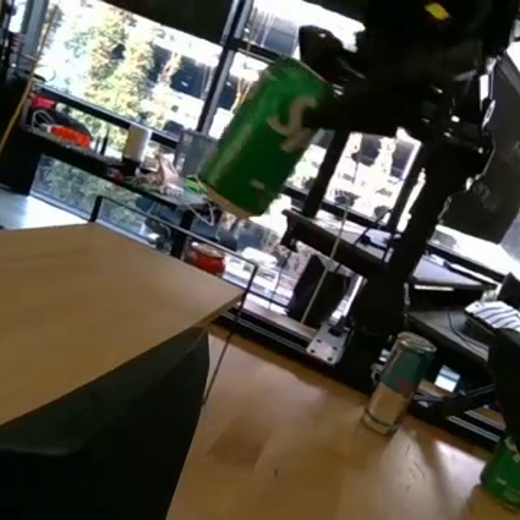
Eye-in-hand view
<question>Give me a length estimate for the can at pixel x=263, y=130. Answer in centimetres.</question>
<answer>12.6 centimetres.</answer>
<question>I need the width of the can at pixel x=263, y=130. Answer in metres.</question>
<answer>0.060 metres.</answer>
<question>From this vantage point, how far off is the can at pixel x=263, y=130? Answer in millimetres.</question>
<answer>350 millimetres.</answer>
